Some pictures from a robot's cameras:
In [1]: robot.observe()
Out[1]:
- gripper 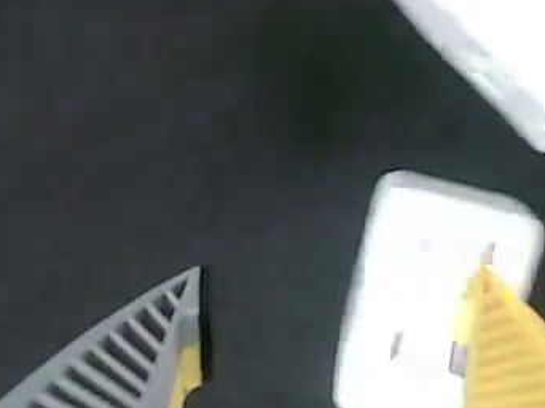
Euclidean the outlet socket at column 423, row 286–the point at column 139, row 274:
6 cm
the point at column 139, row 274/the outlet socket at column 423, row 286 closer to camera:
the outlet socket at column 423, row 286
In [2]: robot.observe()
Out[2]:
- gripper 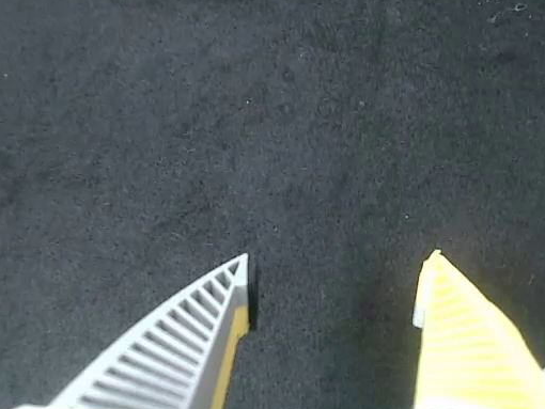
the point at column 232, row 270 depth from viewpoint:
12 cm
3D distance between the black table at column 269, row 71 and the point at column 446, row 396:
15 cm
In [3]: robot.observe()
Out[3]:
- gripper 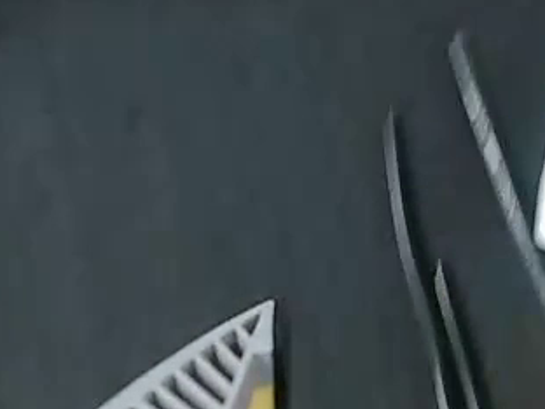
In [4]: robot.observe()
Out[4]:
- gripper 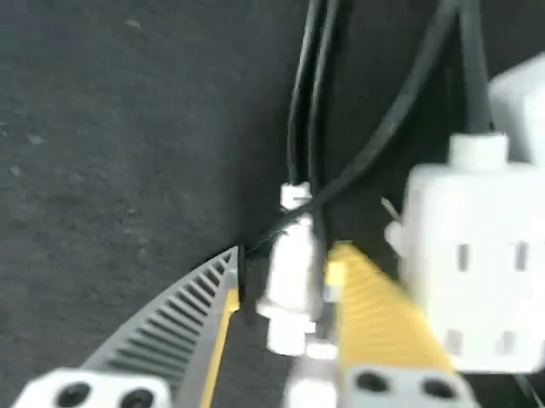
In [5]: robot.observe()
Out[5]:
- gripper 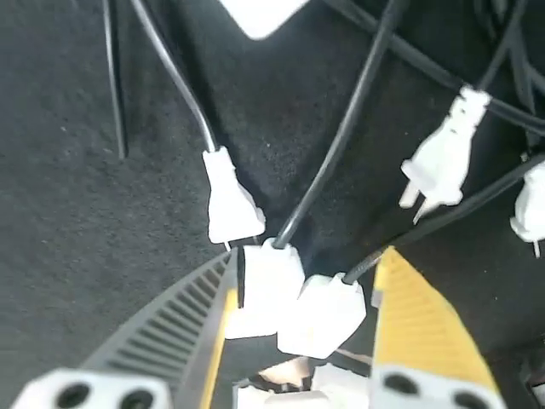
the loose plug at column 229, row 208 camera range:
15 cm
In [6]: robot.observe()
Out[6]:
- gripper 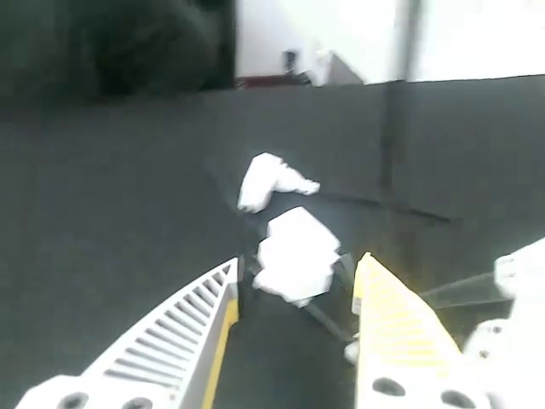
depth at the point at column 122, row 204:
32 cm
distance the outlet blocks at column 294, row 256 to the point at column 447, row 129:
26 cm
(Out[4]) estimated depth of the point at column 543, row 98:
8 cm
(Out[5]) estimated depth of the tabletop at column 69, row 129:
14 cm
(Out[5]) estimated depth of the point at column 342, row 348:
23 cm
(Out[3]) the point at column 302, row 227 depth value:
21 cm
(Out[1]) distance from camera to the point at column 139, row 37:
16 cm
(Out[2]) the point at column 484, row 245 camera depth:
17 cm
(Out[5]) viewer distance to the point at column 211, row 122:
14 cm
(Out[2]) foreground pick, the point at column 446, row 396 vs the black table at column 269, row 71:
the point at column 446, row 396
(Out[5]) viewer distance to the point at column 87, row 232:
17 cm
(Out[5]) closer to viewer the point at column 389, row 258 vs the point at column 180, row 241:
the point at column 389, row 258
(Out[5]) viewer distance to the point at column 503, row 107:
14 cm
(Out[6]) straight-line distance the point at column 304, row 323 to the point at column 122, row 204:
17 cm
